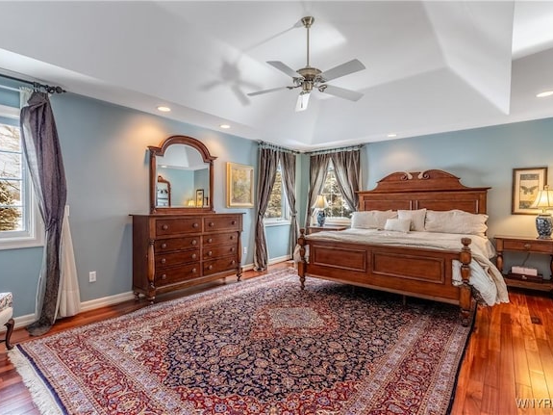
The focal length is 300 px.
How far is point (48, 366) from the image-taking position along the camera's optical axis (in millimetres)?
2119

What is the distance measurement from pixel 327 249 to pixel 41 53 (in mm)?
3628

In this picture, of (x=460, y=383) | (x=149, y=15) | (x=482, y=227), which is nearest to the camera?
(x=460, y=383)

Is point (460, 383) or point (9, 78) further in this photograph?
point (9, 78)

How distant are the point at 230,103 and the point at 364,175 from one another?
311cm

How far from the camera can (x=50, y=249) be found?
2847 millimetres

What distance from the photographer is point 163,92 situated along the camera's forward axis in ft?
10.6

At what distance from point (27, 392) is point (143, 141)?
9.27ft

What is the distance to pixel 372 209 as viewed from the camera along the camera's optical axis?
5520 mm

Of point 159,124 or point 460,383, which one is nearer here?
point 460,383

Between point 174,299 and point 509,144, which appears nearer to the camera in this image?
point 174,299

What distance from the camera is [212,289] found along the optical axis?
414 centimetres

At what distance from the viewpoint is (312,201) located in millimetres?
6389

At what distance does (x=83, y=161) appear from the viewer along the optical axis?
10.6 feet

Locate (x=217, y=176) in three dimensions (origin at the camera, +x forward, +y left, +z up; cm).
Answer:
(483, 96, 50)

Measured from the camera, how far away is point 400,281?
11.3 feet

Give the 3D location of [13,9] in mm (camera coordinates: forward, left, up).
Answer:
(2090, 1913, 1443)

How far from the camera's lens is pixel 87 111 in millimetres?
3261

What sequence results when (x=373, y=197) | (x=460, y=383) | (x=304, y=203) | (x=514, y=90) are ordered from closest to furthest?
(x=460, y=383) < (x=514, y=90) < (x=373, y=197) < (x=304, y=203)

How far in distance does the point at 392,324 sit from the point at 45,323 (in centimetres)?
340

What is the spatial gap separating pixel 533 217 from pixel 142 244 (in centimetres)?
532

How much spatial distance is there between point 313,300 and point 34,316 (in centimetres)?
299

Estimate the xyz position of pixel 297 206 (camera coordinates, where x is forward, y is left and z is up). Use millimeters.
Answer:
(6620, -464, 22)
